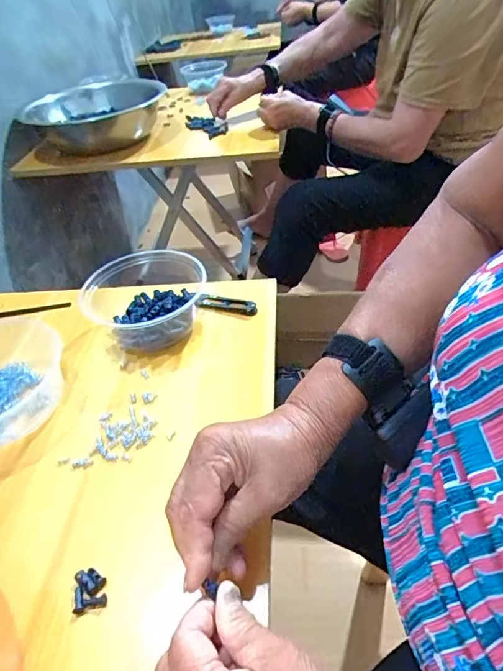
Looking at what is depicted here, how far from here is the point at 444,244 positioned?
1.046ft

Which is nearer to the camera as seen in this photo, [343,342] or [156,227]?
[343,342]

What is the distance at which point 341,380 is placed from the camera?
1.016 feet

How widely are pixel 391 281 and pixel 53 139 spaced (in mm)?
881

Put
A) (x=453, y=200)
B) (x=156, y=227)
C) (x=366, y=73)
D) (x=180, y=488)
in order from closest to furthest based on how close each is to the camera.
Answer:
(x=180, y=488) < (x=453, y=200) < (x=156, y=227) < (x=366, y=73)

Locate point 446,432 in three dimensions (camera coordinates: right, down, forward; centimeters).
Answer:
(10.7, 5.3, 24.4)

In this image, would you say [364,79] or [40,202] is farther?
[364,79]

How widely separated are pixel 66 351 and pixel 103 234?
0.938 metres

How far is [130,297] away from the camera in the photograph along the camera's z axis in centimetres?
55.1

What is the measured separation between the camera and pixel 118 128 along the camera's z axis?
0.952m

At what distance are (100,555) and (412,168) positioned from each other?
3.079 ft

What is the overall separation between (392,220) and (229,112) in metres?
0.468

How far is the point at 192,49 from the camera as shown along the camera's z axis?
5.856ft

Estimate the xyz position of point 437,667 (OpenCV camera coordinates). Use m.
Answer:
(0.105, 0.188, 0.252)

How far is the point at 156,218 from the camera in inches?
68.29

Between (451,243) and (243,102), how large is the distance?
3.019ft

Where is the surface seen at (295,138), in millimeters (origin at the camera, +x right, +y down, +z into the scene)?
(102, -461, 1038)

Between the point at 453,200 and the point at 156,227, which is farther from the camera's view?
the point at 156,227

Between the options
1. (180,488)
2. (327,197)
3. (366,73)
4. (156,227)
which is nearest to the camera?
(180,488)

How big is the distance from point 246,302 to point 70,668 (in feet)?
1.200

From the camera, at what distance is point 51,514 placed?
1.195 feet

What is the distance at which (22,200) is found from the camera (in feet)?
3.244

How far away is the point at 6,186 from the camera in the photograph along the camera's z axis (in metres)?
0.940
